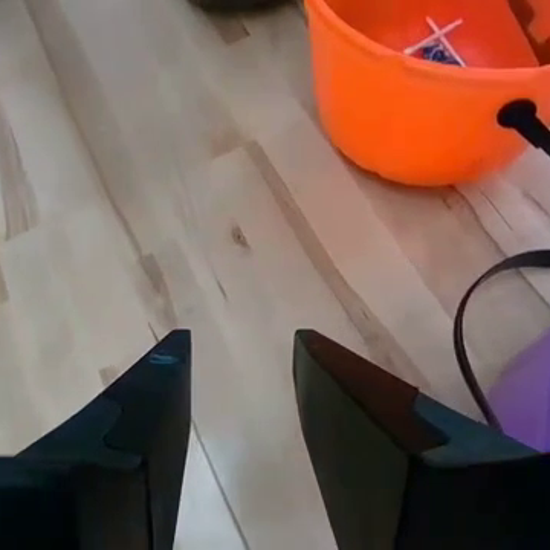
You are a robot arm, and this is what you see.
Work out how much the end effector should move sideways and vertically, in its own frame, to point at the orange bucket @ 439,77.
Right by 9 centimetres; up by 6 centimetres
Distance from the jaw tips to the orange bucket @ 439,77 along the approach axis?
14 centimetres
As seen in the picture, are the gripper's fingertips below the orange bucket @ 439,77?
Yes
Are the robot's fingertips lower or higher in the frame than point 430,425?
Higher
